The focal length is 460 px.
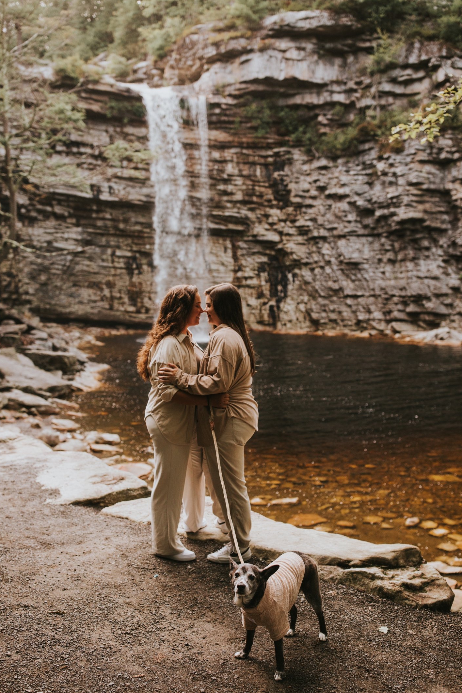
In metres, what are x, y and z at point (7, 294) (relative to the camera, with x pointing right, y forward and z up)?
(-12.66, 25.95, 2.94)

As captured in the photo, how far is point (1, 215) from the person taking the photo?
23746 millimetres

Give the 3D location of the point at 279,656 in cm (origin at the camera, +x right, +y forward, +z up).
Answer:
(28, 260, -176)

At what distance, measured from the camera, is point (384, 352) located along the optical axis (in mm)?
20245

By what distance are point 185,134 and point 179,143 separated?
631mm

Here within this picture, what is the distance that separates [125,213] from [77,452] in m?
23.7

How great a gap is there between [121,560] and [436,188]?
27467mm

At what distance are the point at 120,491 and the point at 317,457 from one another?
4.29 meters

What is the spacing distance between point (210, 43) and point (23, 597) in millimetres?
31400

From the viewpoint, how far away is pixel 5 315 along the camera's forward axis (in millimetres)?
17728

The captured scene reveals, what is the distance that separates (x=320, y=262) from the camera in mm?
29363

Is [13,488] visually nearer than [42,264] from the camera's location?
Yes

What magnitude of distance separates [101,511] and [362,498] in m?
3.90

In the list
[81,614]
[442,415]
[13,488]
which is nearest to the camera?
[81,614]

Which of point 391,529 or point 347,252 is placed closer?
point 391,529

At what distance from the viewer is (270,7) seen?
28.6 m

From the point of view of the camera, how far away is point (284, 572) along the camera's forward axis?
2.71 meters

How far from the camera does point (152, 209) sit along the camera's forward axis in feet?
93.8

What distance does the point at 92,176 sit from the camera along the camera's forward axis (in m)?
18.4

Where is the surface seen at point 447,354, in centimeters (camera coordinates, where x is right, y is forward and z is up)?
(935, 1983, -35)

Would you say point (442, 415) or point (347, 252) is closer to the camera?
point (442, 415)

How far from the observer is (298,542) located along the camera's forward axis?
415 centimetres

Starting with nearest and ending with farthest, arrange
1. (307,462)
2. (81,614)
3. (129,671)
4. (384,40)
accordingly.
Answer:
(129,671) → (81,614) → (307,462) → (384,40)
